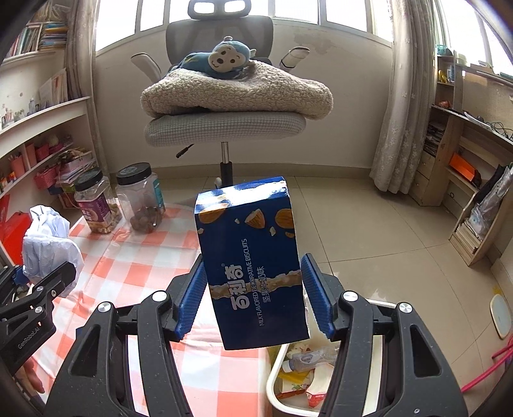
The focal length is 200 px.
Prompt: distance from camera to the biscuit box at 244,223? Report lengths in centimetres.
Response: 10.7 centimetres.

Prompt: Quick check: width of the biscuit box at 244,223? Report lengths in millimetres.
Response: 52 millimetres.

